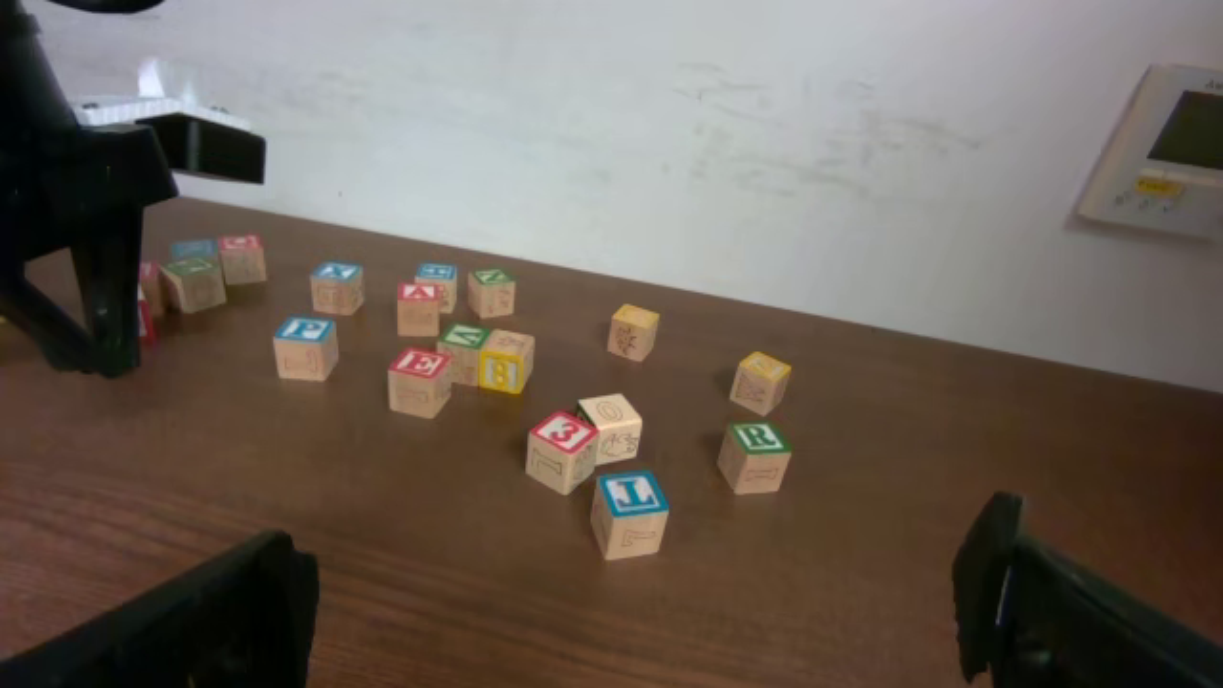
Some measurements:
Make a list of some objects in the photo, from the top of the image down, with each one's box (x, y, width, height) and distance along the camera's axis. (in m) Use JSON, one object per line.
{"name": "white wall thermostat", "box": [1078, 65, 145, 174], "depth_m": 0.505}
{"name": "wooden alphabet block", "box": [220, 235, 48, 50], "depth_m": 0.502}
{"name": "wooden alphabet block", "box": [170, 239, 48, 23], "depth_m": 0.490}
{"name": "wooden alphabet block", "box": [161, 258, 64, 55], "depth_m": 0.457}
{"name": "wooden alphabet block", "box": [311, 262, 52, 53], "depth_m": 0.477}
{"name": "wooden alphabet block", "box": [415, 264, 44, 49], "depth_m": 0.503}
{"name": "wooden alphabet block", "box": [468, 269, 48, 50], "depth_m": 0.513}
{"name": "wooden alphabet block", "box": [397, 283, 44, 53], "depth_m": 0.471}
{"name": "wooden alphabet block", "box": [608, 304, 51, 57], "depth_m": 0.485}
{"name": "wooden alphabet block", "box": [273, 317, 65, 65], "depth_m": 0.397}
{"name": "wooden alphabet block", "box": [436, 323, 55, 63], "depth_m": 0.420}
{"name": "wooden alphabet block", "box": [480, 331, 55, 63], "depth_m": 0.420}
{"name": "wooden alphabet block", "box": [388, 348, 63, 71], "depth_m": 0.383}
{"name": "wooden alphabet block", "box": [730, 352, 61, 63], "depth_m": 0.443}
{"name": "wooden alphabet block", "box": [575, 394, 67, 70], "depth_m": 0.369}
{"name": "wooden alphabet block", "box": [526, 411, 72, 84], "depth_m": 0.339}
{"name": "wooden alphabet block", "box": [717, 422, 74, 73], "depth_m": 0.361}
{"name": "wooden alphabet block", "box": [590, 470, 79, 90], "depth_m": 0.302}

